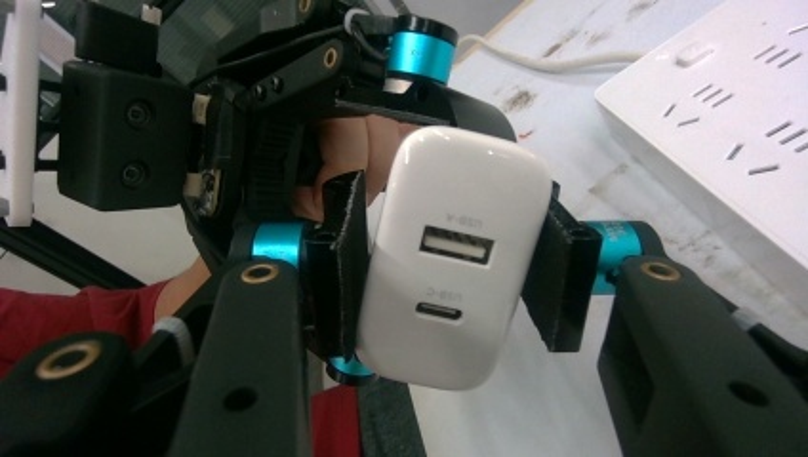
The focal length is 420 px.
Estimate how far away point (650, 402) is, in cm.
6.0
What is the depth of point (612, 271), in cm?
8.8
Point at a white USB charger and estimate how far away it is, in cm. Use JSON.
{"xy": [469, 185], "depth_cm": 8.5}
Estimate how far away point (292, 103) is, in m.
0.130
